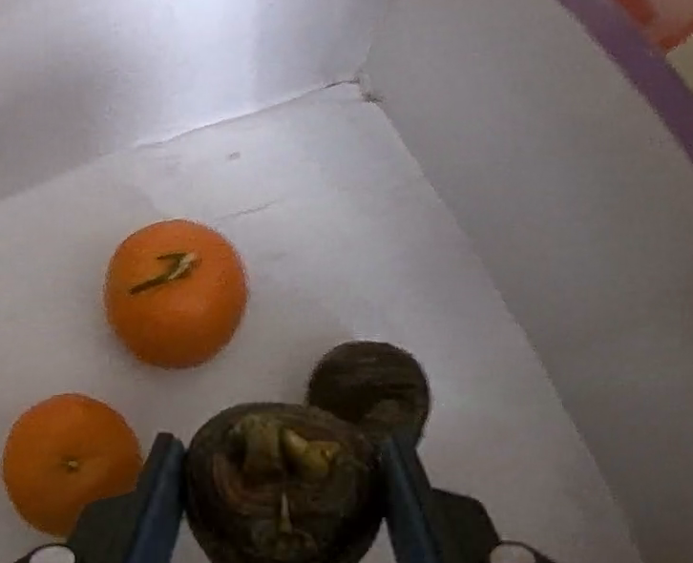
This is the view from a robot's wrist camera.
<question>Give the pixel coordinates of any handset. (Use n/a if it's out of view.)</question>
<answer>n/a</answer>
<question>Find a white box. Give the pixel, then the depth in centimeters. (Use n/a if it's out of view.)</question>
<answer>(60, 58), 15.9 centimeters</answer>
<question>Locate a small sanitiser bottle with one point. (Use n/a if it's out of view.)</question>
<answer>n/a</answer>
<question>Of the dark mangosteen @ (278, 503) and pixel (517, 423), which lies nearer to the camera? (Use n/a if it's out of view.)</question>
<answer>dark mangosteen @ (278, 503)</answer>
